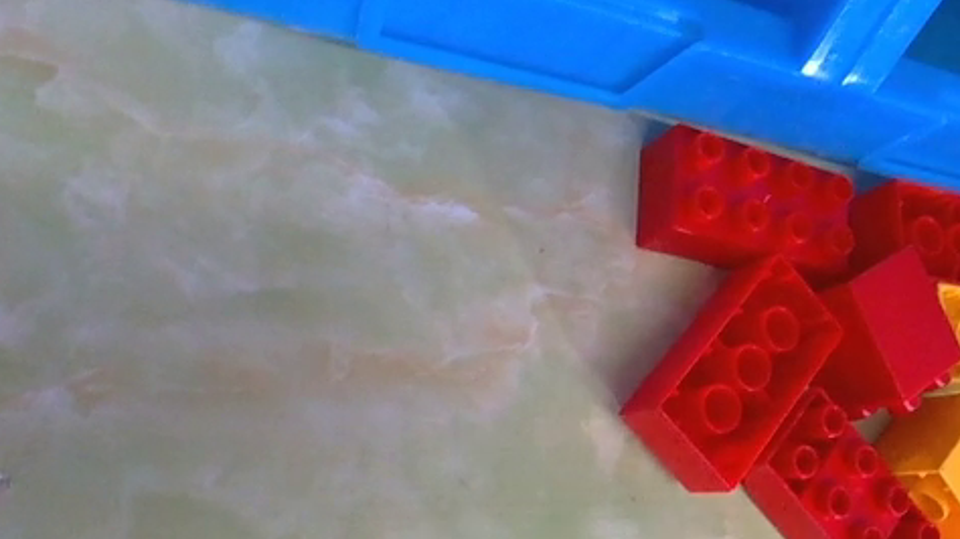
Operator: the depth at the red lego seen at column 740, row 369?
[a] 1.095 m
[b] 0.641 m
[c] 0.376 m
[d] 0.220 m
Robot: d
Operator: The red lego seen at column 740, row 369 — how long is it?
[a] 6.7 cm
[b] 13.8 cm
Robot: a
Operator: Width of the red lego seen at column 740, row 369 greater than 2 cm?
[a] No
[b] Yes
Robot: b
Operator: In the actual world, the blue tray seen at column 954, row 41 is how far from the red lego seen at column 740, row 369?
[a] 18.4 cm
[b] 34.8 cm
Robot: a
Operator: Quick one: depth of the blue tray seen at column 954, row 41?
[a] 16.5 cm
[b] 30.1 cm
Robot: b
